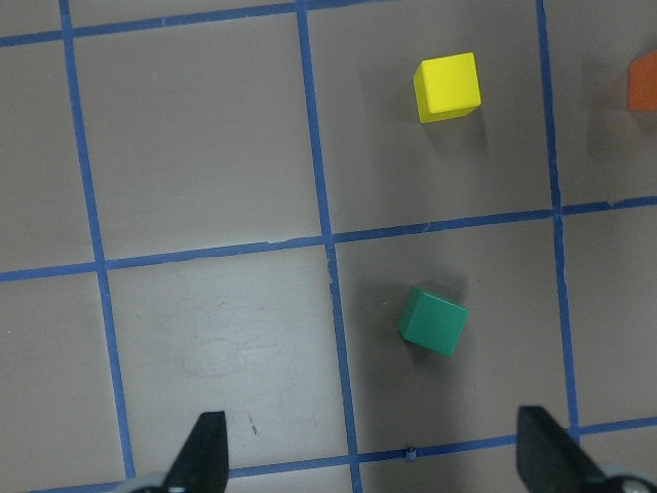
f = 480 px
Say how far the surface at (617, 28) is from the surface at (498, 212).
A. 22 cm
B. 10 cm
A

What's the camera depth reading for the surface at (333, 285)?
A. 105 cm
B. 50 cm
B

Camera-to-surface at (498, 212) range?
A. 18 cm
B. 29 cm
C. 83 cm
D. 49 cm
D

